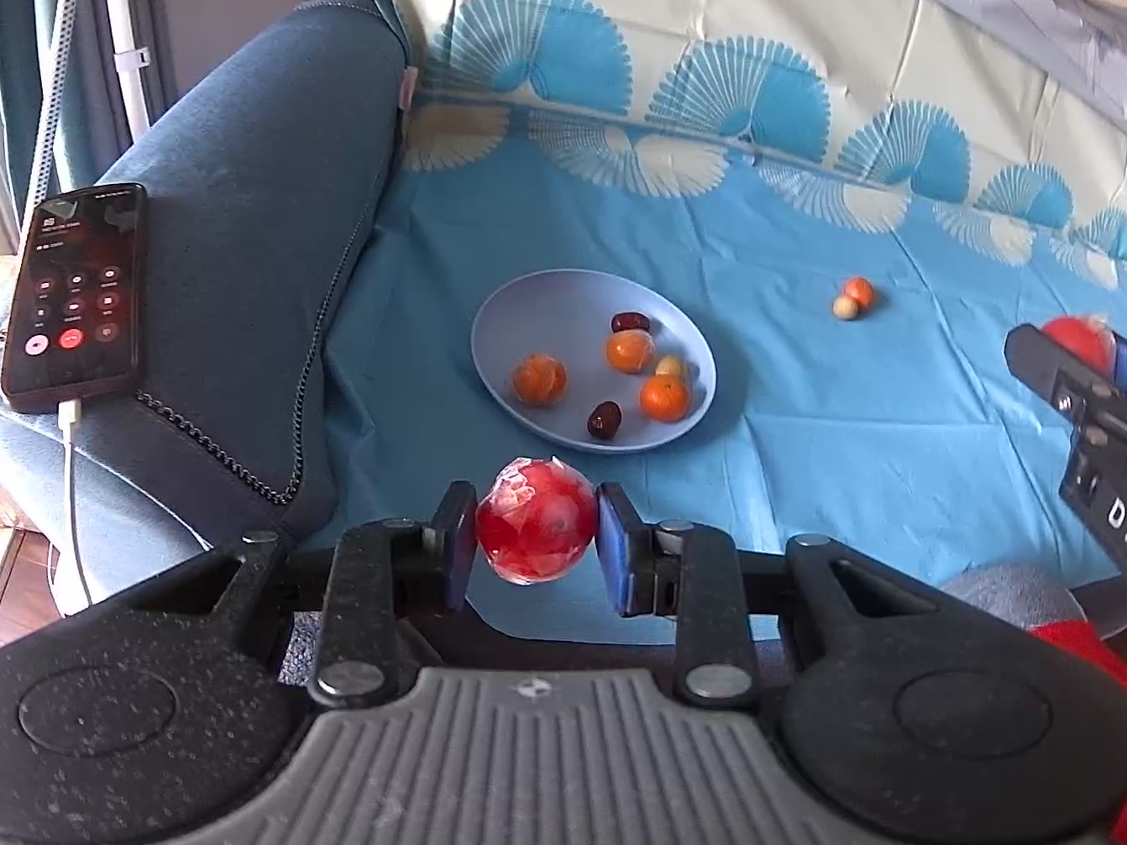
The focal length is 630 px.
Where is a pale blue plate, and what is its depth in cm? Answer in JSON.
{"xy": [558, 313], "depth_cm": 54.8}
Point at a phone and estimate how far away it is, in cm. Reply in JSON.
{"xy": [74, 328], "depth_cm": 24.3}
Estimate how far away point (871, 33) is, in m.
0.718
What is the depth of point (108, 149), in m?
0.786
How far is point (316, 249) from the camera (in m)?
0.451
